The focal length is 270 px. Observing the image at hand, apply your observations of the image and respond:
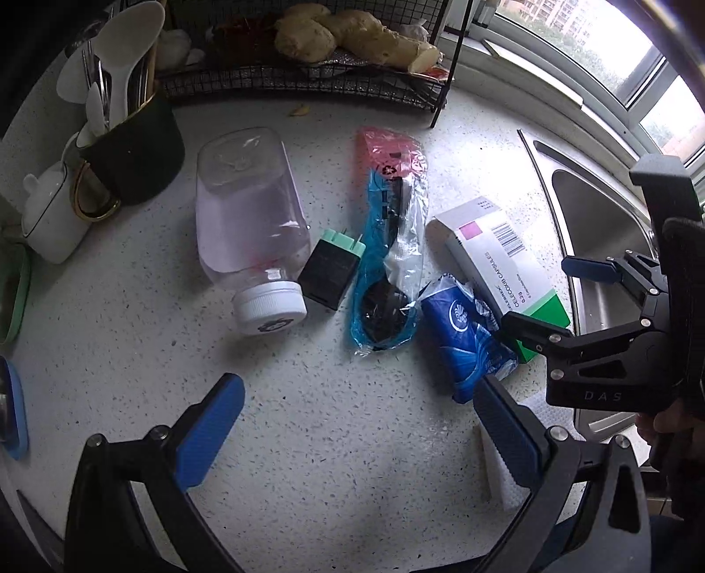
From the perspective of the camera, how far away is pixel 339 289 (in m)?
0.146

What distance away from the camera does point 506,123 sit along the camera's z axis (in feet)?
0.930

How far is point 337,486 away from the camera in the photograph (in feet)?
0.446

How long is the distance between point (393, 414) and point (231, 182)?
173mm

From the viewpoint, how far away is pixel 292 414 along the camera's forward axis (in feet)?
0.482

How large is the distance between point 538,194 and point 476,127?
4.38 inches

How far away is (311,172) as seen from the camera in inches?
7.87

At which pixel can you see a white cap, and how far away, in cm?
(269, 306), 12.1 cm

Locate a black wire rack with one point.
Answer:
[309, 88]

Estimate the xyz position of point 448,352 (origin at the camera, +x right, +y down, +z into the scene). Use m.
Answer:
(0.054, 0.033, 0.147)

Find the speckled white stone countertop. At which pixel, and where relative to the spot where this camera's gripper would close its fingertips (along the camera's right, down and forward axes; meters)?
[309,441], offset (-0.028, 0.052, 0.013)

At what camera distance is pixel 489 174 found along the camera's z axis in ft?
0.769

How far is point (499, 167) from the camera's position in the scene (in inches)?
9.52

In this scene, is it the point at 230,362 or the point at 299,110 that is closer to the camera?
the point at 230,362

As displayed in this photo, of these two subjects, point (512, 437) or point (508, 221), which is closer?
point (512, 437)

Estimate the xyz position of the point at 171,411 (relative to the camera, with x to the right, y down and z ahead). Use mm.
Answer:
(-120, 75, 133)

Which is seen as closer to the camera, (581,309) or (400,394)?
(400,394)

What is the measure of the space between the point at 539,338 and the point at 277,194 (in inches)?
6.78

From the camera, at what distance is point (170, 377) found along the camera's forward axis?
140 millimetres

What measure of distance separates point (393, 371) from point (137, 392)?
0.583ft
